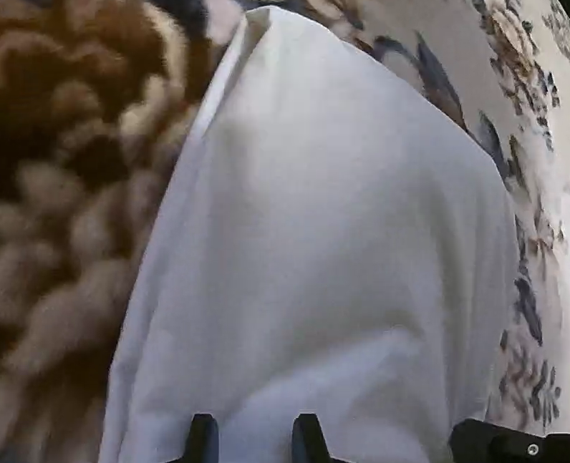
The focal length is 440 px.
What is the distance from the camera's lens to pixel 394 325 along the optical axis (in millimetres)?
155

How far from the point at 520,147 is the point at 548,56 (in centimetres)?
23.2

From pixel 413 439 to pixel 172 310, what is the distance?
0.377 ft

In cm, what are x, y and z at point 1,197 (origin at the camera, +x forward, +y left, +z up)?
(9.5, 7.2, 1.1)

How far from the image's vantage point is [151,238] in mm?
118

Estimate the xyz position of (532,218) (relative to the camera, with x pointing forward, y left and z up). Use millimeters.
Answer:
(293, -186, 17)

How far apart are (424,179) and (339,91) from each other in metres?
0.05

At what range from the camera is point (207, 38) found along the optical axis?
14.3 cm

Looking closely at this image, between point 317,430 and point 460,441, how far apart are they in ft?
0.37

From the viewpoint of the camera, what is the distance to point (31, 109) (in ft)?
0.34

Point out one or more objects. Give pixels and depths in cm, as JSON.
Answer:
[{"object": "white cloth", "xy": [319, 269], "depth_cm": 13.9}]

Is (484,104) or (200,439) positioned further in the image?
(484,104)

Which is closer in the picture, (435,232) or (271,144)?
(271,144)

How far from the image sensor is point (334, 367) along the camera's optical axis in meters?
0.14

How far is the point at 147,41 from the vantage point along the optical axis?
0.13 metres

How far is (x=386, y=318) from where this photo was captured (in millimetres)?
153

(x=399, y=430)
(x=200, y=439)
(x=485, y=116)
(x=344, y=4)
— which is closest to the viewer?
(x=200, y=439)

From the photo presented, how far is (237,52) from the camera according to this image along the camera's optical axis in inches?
5.73
